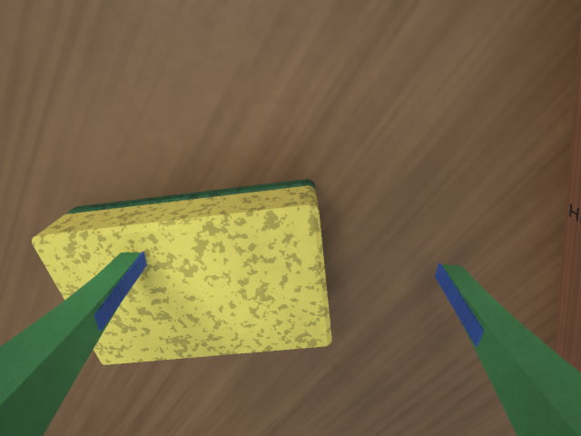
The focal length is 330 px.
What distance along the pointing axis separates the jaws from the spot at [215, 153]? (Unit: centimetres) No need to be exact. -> 3cm.
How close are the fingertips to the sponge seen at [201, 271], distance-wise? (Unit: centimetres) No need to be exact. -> 3cm.
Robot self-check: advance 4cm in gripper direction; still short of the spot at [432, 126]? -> No.
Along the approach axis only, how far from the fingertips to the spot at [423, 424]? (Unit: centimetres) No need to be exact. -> 3cm.
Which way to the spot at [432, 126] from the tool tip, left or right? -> Right.
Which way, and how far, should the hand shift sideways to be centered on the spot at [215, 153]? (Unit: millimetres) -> 29mm left.
